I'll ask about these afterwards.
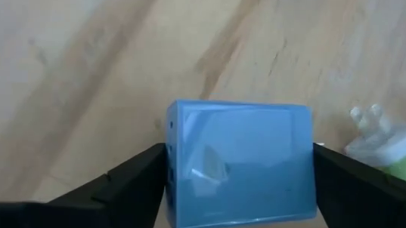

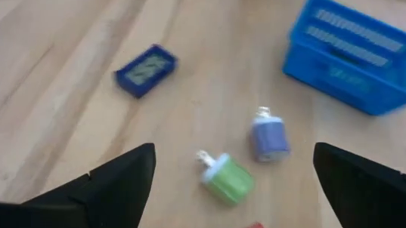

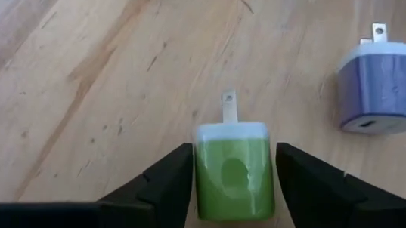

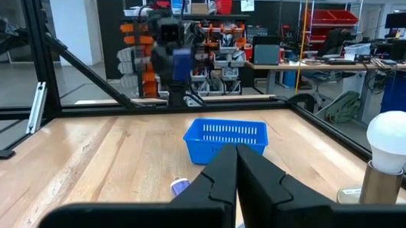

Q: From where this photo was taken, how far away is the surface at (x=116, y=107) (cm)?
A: 75.5
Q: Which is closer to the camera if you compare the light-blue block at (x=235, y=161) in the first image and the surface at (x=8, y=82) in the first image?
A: light-blue block at (x=235, y=161) in the first image
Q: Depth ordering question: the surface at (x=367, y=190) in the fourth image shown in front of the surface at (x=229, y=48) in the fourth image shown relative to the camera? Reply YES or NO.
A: YES.
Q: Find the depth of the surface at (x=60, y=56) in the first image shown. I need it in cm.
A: 11.4
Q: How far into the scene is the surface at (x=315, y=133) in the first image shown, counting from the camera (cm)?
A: 12.6
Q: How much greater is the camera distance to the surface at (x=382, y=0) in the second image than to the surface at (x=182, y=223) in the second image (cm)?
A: 24.8
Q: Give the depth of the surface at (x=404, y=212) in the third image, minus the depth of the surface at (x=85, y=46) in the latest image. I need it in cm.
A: -442.0
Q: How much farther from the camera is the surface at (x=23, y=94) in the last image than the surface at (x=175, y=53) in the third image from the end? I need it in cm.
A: 281.4
